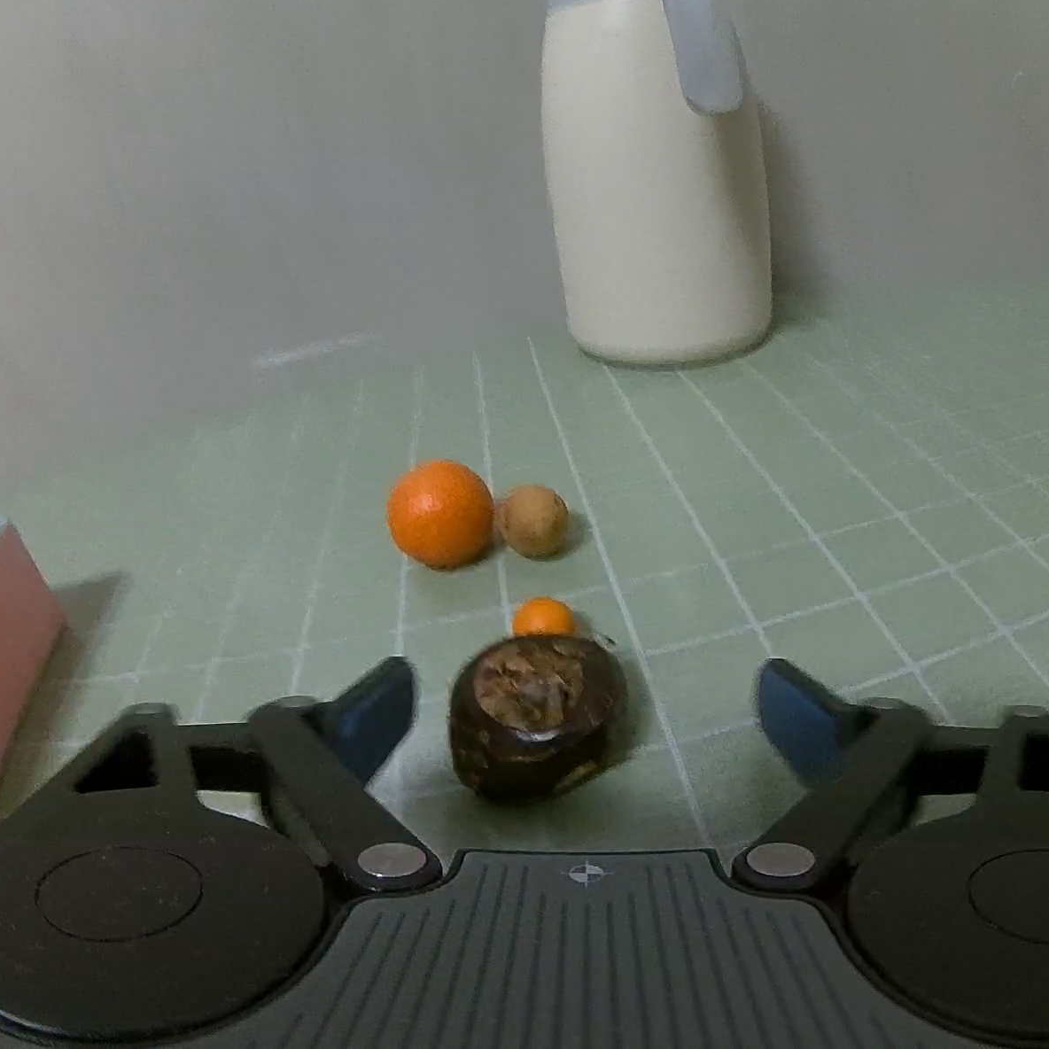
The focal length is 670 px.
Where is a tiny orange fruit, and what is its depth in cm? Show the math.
Location: (546, 617)
Endpoints: (514, 616), (577, 616)
Apparent span = 577 - 514 = 63 px
Physical span: about 1.9 cm
Distance from the camera = focal length * physical span / apparent span = 670 * 1.9 / 63 = 20.2 cm
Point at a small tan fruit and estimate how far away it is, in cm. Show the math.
Location: (532, 522)
Endpoints: (497, 522), (571, 522)
Apparent span = 571 - 497 = 74 px
Physical span: about 2.6 cm
Distance from the camera = focal length * physical span / apparent span = 670 * 2.6 / 74 = 23.5 cm
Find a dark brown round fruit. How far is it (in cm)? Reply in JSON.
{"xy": [540, 730], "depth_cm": 14.6}
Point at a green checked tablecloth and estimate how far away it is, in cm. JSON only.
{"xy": [898, 535], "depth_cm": 22.8}
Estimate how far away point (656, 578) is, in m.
0.227
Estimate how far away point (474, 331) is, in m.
0.476
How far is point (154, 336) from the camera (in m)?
0.431
